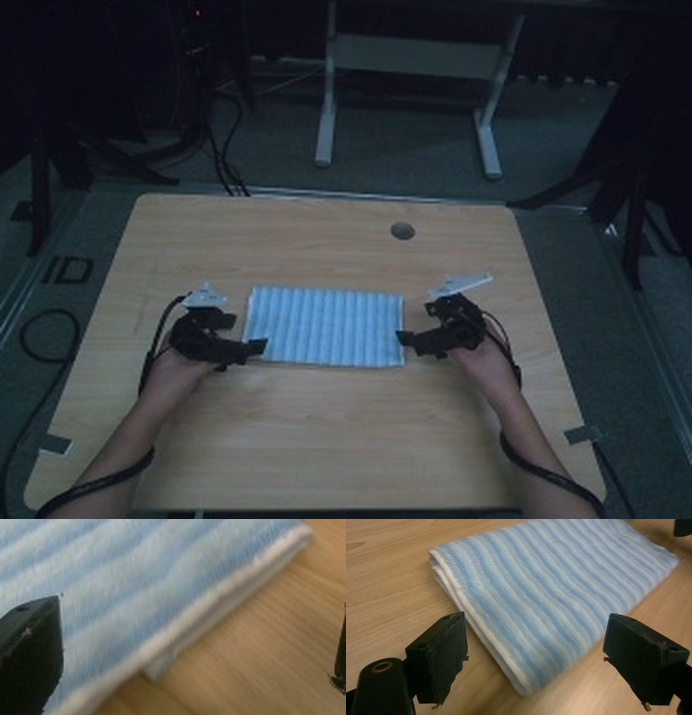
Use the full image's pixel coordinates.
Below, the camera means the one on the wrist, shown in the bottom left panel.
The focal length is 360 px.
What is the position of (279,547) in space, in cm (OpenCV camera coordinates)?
(4.6, -3.0, 15.4)

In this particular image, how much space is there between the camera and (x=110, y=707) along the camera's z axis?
13.9cm

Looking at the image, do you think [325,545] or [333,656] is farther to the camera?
[325,545]

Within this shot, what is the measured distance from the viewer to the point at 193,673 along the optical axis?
0.143 metres

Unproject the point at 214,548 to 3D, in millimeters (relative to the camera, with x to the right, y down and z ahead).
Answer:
(18, -30, 154)

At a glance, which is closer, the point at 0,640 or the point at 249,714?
the point at 0,640

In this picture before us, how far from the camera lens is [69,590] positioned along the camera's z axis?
0.499 ft

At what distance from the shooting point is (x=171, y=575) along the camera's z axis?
151mm

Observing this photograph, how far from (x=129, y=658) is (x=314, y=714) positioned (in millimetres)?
73

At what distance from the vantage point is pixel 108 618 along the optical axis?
0.145 metres

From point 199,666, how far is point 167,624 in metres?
0.021

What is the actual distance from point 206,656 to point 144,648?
2.5cm

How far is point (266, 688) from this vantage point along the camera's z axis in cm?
13.9

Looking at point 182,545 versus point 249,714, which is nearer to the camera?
point 249,714

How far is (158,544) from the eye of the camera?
15.9cm

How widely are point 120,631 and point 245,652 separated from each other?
0.051 meters

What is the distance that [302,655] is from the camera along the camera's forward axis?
143 millimetres
